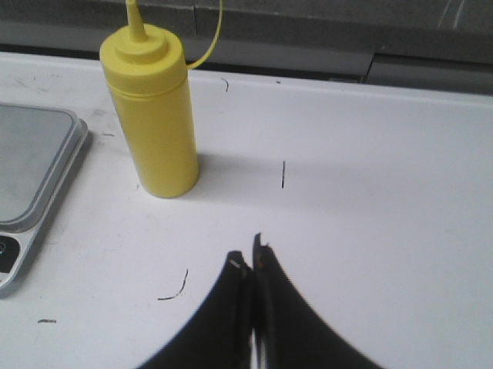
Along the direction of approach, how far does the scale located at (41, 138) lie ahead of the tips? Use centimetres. 27.6
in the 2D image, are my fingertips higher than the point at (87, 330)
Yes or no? Yes
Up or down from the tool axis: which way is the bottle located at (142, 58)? up
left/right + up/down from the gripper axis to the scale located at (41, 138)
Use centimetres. 21.0 left, 3.0 down
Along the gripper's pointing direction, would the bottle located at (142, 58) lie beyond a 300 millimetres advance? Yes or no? No
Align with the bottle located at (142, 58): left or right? left
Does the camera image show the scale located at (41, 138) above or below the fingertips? Above
